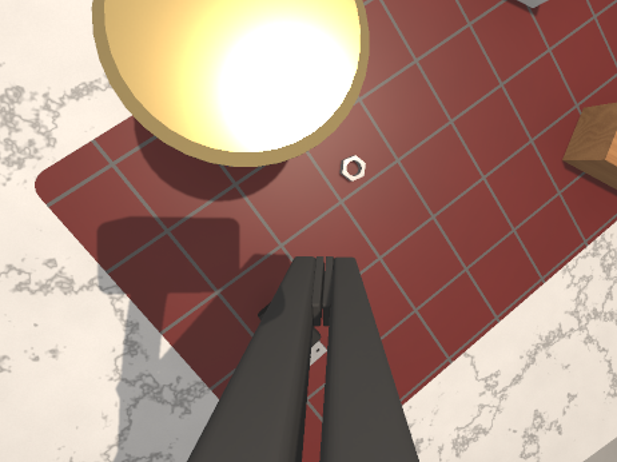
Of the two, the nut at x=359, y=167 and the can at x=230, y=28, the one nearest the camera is the can.
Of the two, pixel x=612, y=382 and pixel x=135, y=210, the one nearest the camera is pixel x=135, y=210.
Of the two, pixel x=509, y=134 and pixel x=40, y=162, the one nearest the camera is pixel x=40, y=162.
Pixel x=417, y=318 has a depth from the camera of 250 mm.
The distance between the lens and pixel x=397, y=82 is 222 mm.
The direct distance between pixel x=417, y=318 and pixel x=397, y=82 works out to 147 mm.
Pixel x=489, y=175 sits 241 mm from the camera.
